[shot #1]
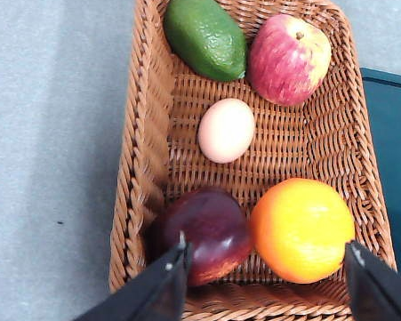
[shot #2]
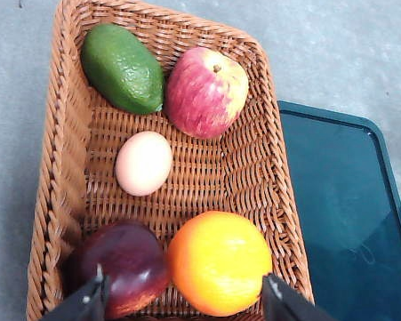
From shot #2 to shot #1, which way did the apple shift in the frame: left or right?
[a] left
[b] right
b
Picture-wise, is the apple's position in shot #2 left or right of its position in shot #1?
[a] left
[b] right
a
